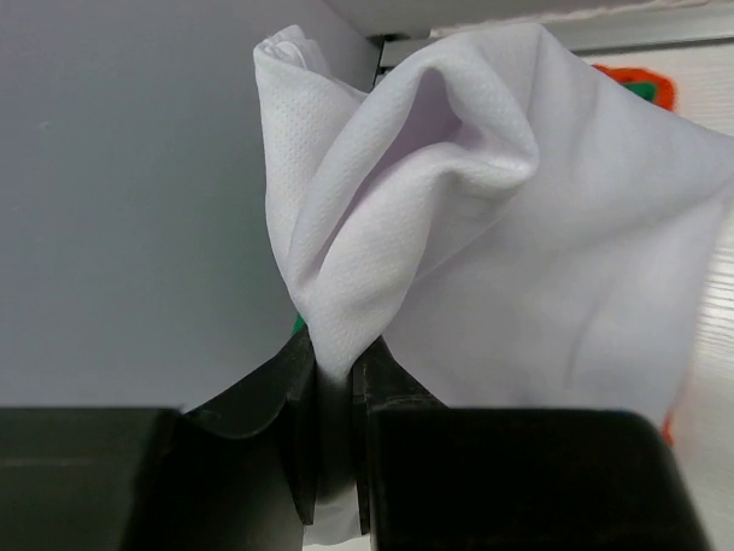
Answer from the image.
How far does the camera sit from the point at [538, 353]? Report lengths in millimetres. No need to be exact.
252 millimeters
How far does the camera sit from the point at [646, 505]? Report lengths in millimetres. No need to be exact.
31 millimeters
How far does the camera sit from the point at [518, 21]? Report lengths in millimetres. No need to be exact.
345 millimeters
